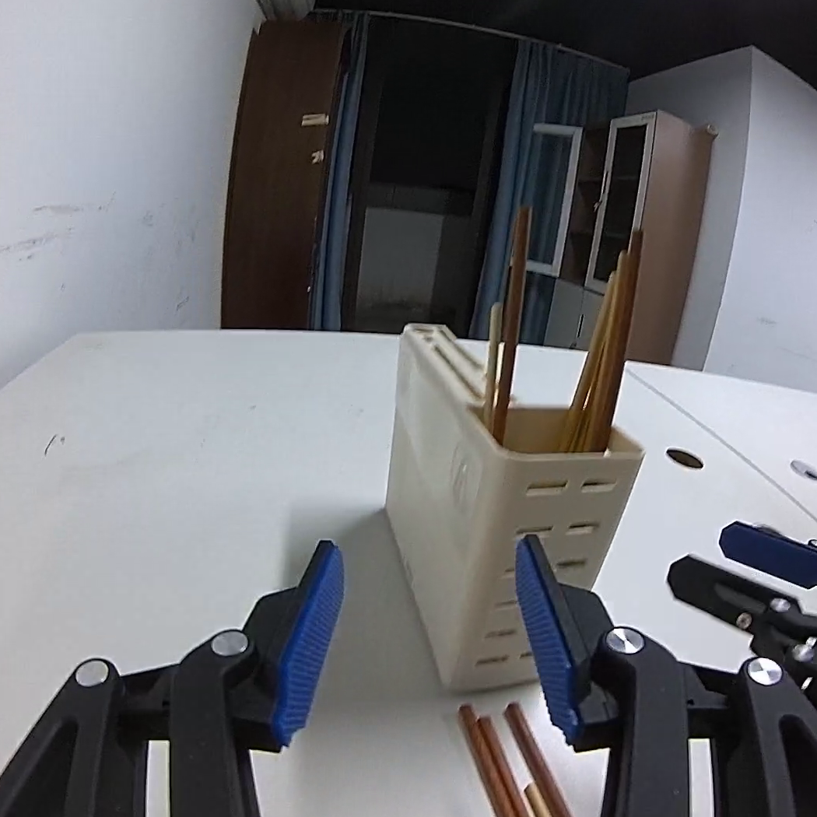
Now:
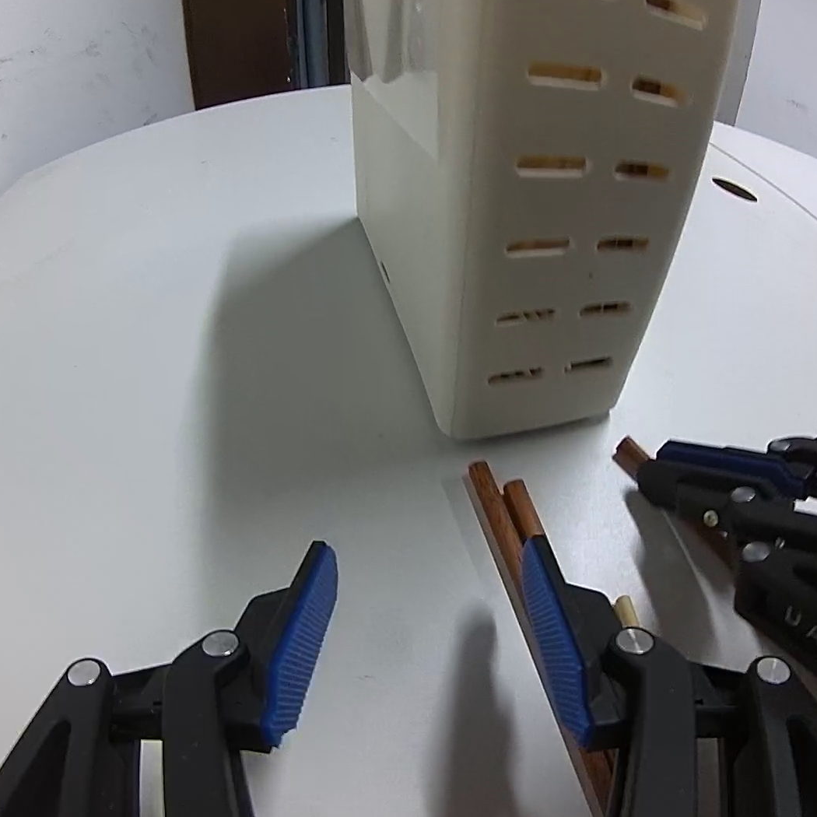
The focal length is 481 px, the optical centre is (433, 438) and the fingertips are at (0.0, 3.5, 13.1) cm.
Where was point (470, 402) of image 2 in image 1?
[469, 654]
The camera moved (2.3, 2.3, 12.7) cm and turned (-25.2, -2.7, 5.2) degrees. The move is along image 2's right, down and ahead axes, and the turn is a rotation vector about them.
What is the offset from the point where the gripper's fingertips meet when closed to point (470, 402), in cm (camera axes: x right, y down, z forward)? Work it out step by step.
Same point in image 1: (469, 654)
Lens distortion: too large to triangulate
Depth: about 15.7 cm
Right of the camera = (x - centre x) * depth / focal length = (470 - 433) * 15.7 / 481 = 1.2 cm
Down from the camera = (y - centre y) * depth / focal length = (402 - 438) * 15.7 / 481 = -1.2 cm
Offset = (right, down, depth) - fingertips = (1.2, -1.2, 15.7) - (0.0, 3.5, 13.1) = (1.2, -4.7, 2.6) cm
If I closed now, would that point be between the fingertips? no
